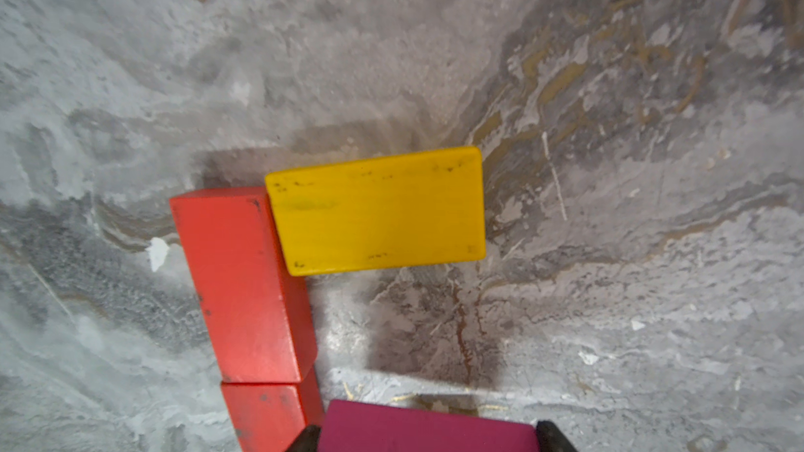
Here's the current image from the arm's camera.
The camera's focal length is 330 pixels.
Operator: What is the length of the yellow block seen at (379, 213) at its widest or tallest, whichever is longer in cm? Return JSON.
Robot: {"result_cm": 5.9}
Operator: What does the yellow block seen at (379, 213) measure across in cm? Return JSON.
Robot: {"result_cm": 2.9}
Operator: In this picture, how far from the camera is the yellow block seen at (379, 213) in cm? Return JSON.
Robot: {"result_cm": 9.1}
